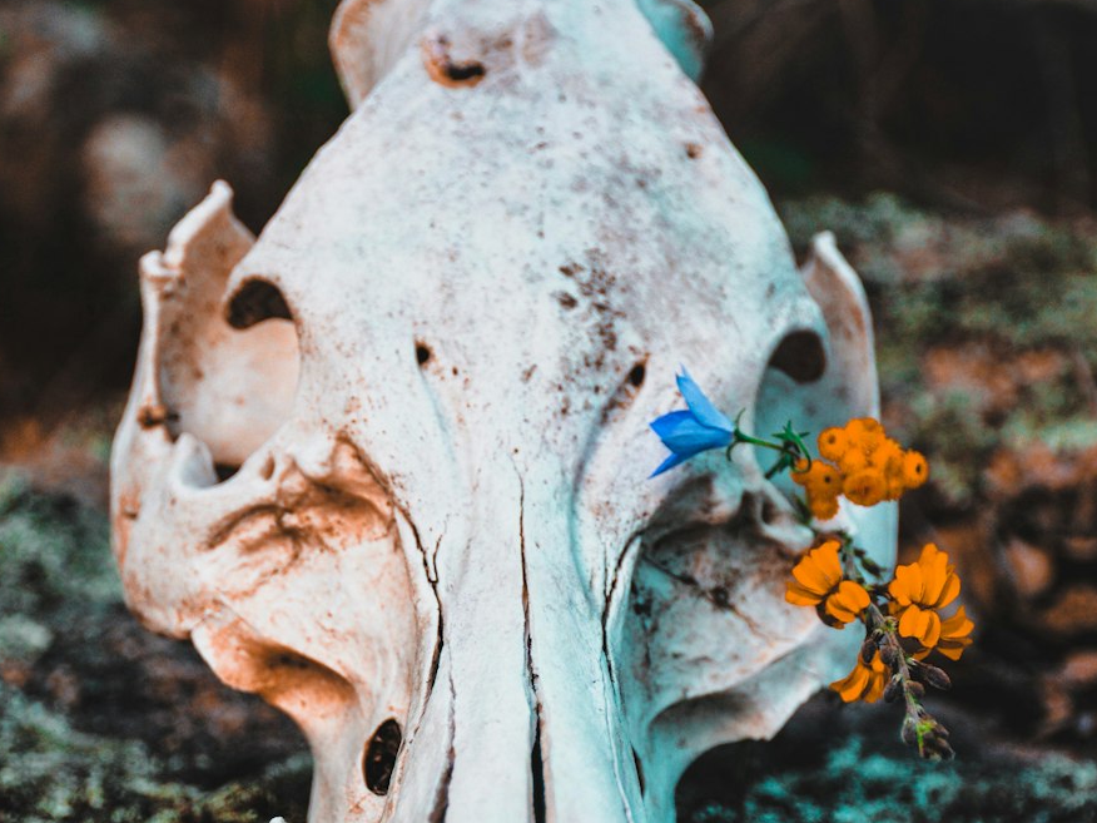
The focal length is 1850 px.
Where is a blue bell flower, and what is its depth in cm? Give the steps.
Position in the image: (691, 426)
Opposite edges: (654, 477), (705, 392)
Size in the image = √((705 - 654)² + (477 - 392)²) = 99 px
Physical size ≈ 1.8 cm
Depth = focal length · physical size / size in the image = 1850 · 1.8 / 99 = 33.6 cm
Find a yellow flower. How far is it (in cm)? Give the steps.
Position in the image: (867, 464)
Opposite edges: (800, 464), (928, 476)
Size in the image = √((928 - 800)² + (476 - 464)²) = 129 px
Physical size ≈ 2.3 cm
Depth = focal length · physical size / size in the image = 1850 · 2.3 / 129 = 33.0 cm
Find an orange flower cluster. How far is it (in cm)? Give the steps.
Position in the image: (916, 621)
Opposite edges: (859, 699), (954, 566)
Size in the image = √((954 - 859)² + (699 - 566)²) = 163 px
Physical size ≈ 2.9 cm
Depth = focal length · physical size / size in the image = 1850 · 2.9 / 163 = 32.9 cm
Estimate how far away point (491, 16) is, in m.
0.385
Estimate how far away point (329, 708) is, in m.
0.359
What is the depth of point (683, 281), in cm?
35.3
